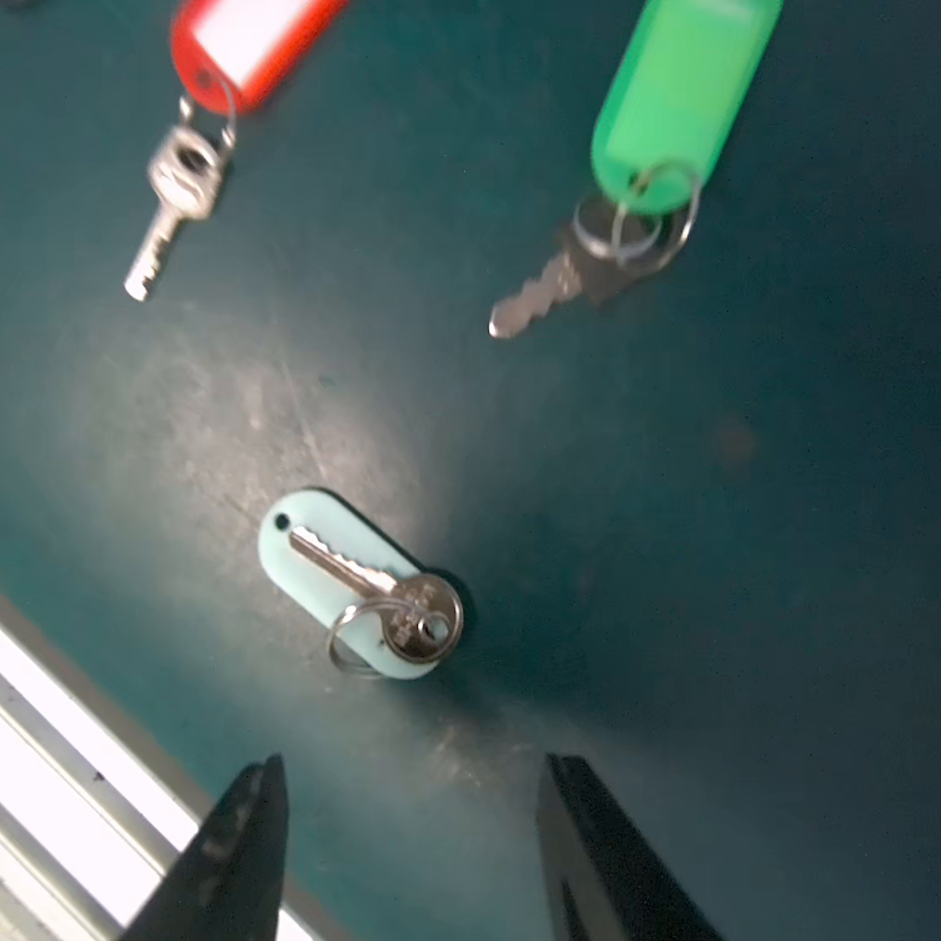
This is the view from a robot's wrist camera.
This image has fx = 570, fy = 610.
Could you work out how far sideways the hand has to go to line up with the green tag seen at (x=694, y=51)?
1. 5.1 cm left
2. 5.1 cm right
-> 2
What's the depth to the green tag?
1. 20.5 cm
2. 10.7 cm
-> 2
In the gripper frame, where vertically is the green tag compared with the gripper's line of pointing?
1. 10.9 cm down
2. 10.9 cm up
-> 2
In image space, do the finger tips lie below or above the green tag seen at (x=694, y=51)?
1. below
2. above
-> 1
